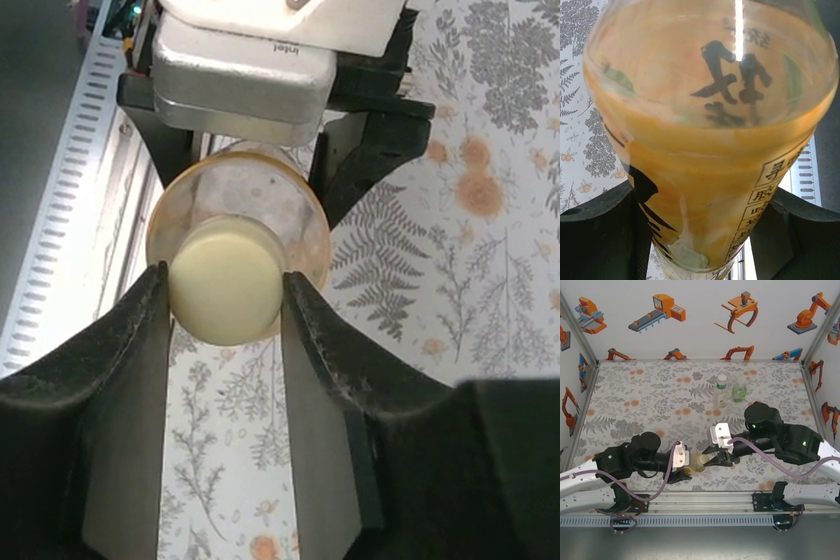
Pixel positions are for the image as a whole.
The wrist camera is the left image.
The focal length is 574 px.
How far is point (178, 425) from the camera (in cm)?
44.6
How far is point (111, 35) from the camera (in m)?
0.543
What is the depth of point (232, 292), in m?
0.141
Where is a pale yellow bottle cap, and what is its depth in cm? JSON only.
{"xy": [226, 284], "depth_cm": 14.1}
